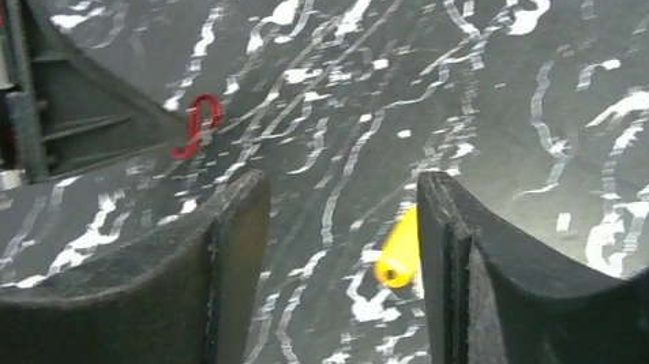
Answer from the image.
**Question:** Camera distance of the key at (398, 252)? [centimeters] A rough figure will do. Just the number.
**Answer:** 30

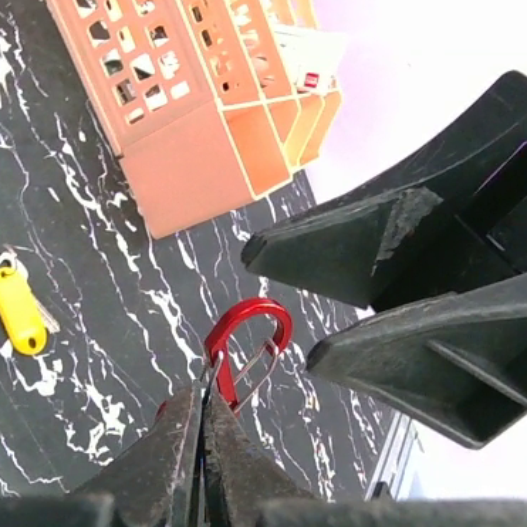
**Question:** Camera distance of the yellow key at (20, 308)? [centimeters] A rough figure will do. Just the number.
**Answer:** 29

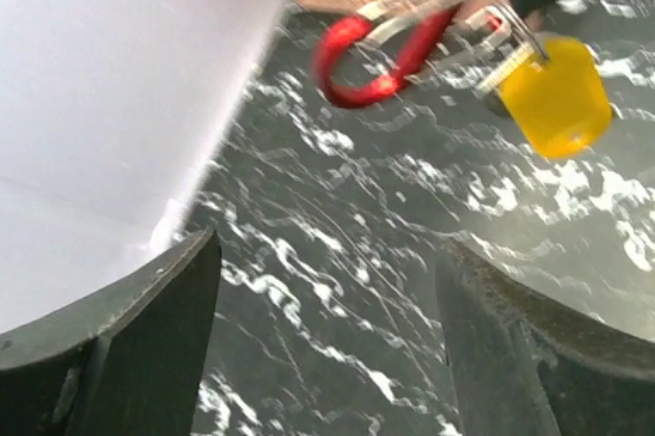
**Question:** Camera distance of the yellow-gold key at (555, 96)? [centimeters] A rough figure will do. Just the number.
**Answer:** 13

